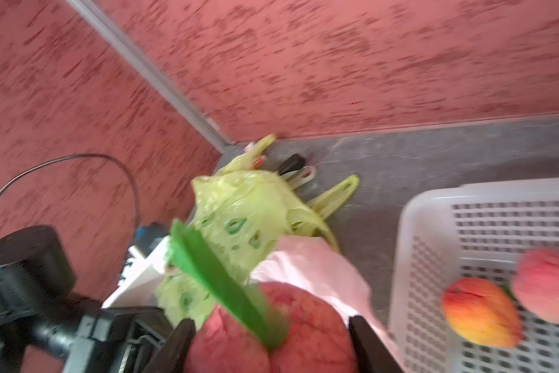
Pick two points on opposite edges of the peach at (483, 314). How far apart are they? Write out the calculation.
True size ≈ 6.1 cm
Edge pixels: (459, 335), (506, 295)
Size in pixels = sqrt((506 - 459)^2 + (335 - 295)^2) = 62 px
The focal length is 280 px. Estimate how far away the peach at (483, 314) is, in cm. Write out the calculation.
Depth = focal length * true size / size in pixels = 280 * 6.1 / 62 = 27.5 cm
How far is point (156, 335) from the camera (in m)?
0.254
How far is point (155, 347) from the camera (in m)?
0.262
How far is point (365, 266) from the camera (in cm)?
44.5
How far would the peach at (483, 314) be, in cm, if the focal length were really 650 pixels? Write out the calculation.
Depth = focal length * true size / size in pixels = 650 * 6.1 / 62 = 64.0 cm
